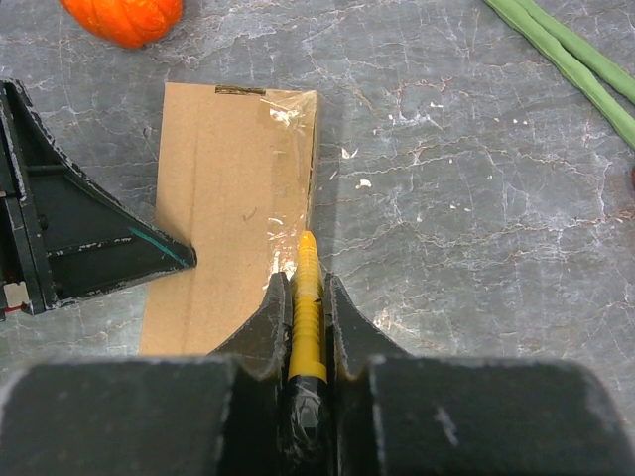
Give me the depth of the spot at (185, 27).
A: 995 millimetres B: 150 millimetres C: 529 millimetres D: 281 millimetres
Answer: D
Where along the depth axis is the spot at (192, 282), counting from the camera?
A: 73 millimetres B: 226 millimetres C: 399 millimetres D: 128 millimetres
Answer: B
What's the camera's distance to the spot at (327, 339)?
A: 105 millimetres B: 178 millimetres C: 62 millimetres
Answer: A
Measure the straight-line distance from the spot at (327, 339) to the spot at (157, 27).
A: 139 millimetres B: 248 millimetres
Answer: B
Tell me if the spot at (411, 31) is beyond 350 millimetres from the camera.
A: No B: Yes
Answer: A
